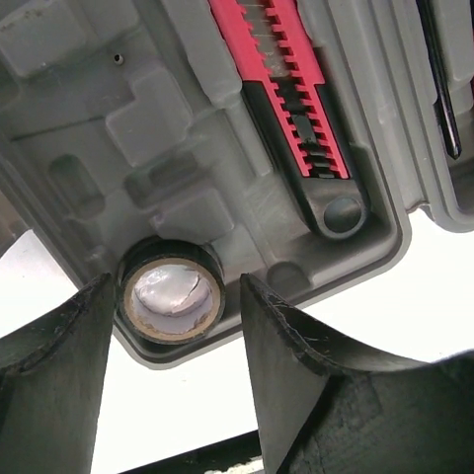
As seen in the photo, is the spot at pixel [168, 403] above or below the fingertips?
The spot at pixel [168, 403] appears below the fingertips in the photo.
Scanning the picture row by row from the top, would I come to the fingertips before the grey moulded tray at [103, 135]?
No.
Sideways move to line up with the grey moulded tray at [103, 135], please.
Just about 26 millimeters to the left.
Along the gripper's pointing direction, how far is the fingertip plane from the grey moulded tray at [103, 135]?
That'd be 35 millimeters.
